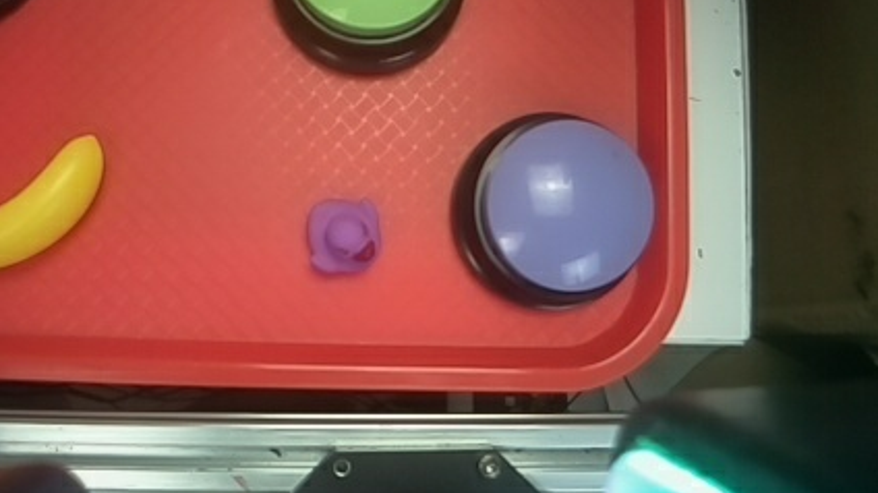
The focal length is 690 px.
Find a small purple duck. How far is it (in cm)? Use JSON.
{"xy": [342, 237], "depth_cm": 28.4}
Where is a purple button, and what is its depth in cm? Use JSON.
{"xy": [564, 206], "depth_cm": 27.8}
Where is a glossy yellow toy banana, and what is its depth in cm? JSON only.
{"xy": [15, 206], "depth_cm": 28.4}
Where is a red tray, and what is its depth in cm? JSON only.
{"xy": [228, 315], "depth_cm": 30.3}
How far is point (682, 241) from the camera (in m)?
0.30
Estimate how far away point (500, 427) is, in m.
0.29
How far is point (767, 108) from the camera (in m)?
0.32
